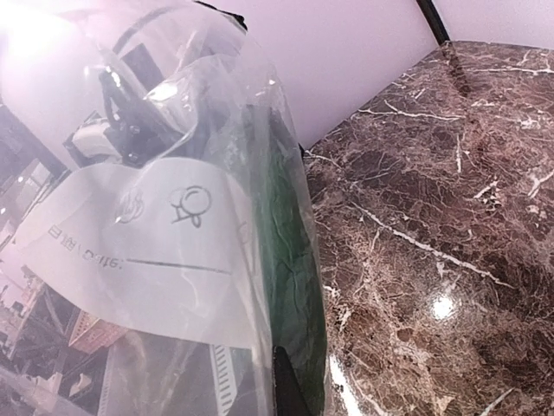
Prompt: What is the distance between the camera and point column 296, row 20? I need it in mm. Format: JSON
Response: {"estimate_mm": 589}

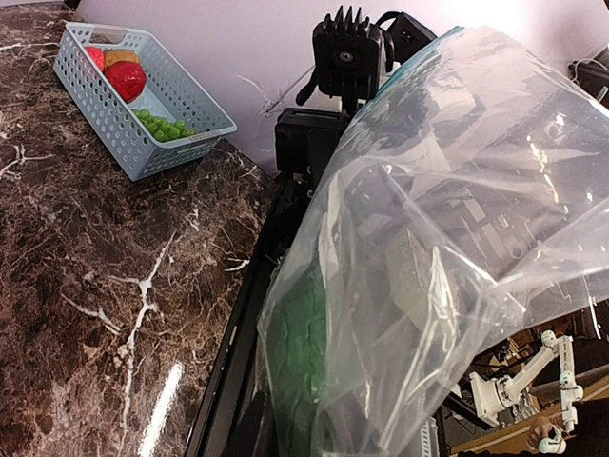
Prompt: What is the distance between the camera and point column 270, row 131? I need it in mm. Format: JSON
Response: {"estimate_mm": 725}

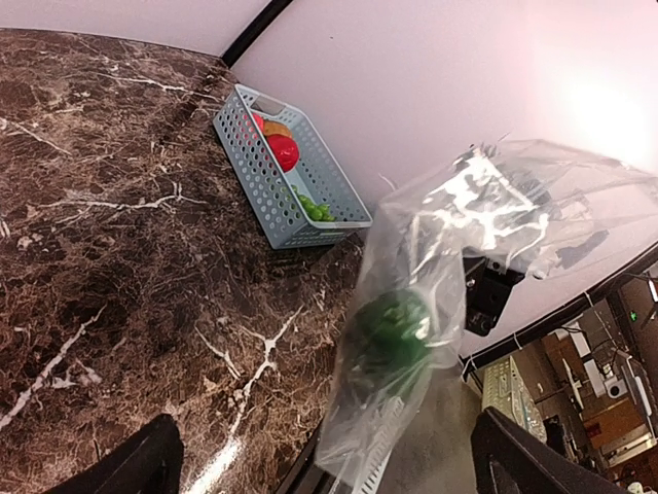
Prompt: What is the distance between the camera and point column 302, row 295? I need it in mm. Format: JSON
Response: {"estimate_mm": 507}

